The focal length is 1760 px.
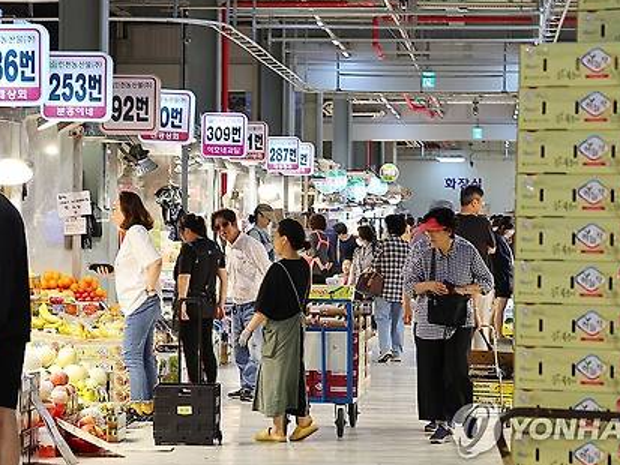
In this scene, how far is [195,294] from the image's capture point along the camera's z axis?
547 inches

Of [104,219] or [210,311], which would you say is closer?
[210,311]

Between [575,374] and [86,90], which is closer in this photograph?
[575,374]

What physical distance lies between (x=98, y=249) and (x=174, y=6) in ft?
13.1

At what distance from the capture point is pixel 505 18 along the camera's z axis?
84.7 feet

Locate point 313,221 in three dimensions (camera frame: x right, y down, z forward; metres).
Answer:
(0.04, -0.15, 23.02)

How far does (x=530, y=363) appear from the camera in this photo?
645cm

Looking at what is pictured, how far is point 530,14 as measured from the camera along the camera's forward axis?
885 inches

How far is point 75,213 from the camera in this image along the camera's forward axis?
16.5m

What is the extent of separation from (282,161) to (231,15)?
225 inches

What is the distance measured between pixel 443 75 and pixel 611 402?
2381 centimetres

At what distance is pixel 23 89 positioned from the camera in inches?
516

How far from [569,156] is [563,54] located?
370 millimetres

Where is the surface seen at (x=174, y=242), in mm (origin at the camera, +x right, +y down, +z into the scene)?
(-1630, 118, 21231)

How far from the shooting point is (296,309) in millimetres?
12129

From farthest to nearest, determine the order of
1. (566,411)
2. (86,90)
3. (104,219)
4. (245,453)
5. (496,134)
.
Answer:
(496,134) → (104,219) → (86,90) → (245,453) → (566,411)

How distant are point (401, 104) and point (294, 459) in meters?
29.2

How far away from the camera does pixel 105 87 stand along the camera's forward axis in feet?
48.2

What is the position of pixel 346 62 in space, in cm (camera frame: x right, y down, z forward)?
(61, -290, 2997)

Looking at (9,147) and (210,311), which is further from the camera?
(9,147)

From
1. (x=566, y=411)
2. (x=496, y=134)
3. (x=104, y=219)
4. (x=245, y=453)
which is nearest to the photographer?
(x=566, y=411)

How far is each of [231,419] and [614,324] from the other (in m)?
8.06

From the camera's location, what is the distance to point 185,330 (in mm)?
13748
